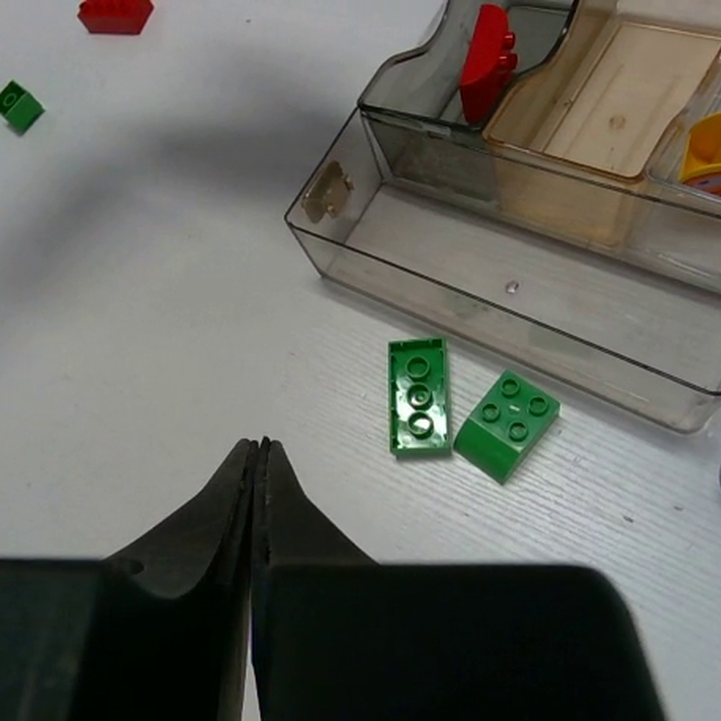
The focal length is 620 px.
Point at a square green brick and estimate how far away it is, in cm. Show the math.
Position in the image: (21, 109)
Endpoints: (1, 91), (32, 122)
Apparent span = sqrt((32 - 1)^2 + (122 - 91)^2) = 44 px
Actual span ≈ 4.0 cm
Distance from the camera = focal length * actual span / apparent span = 620 * 4.0 / 44 = 56.4 cm
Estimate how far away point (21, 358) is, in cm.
46.6
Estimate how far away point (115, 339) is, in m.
0.439
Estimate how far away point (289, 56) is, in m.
0.472
